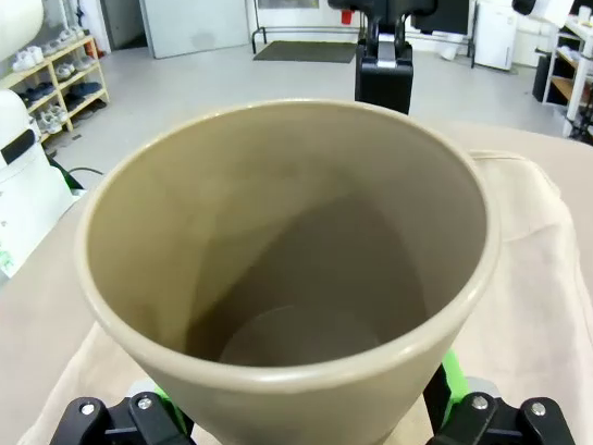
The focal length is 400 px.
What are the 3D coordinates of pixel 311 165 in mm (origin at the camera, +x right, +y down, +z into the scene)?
(5, -18, 124)

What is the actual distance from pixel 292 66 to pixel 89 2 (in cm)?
292.5

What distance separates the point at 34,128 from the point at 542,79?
3.127 metres

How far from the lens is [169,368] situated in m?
0.061

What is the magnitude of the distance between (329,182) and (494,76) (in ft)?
11.398

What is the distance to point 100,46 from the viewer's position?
426.2cm

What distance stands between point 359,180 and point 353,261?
0.105 feet

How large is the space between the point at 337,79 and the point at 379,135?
115.62 inches

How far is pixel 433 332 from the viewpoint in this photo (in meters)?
0.062

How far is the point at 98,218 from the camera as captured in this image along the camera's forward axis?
0.279 ft

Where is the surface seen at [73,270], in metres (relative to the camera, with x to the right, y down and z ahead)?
(-0.188, 0.040, 0.295)

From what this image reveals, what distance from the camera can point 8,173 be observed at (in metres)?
0.409

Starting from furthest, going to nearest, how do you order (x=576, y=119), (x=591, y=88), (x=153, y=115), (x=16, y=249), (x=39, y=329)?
1. (x=153, y=115)
2. (x=576, y=119)
3. (x=591, y=88)
4. (x=16, y=249)
5. (x=39, y=329)

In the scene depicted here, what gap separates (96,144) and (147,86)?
97.3 centimetres

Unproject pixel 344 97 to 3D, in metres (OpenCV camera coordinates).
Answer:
(0.325, -0.858, 2.601)

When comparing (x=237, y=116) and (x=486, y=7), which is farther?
(x=486, y=7)

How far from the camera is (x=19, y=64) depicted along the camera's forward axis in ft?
6.806

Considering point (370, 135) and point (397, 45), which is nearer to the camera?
point (370, 135)

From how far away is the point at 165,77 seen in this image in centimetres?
322.9

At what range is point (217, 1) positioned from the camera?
11.122 feet

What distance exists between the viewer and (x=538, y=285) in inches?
9.38

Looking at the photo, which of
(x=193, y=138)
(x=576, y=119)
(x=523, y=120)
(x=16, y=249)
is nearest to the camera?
(x=193, y=138)
